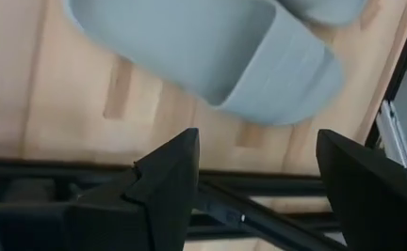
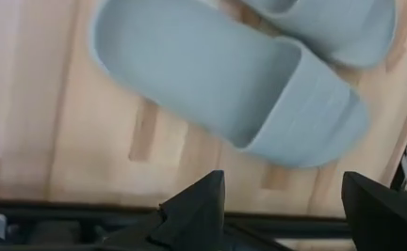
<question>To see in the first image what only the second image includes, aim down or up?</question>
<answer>up</answer>
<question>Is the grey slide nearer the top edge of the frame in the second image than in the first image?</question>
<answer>no</answer>
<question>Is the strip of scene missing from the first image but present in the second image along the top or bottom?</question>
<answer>top</answer>
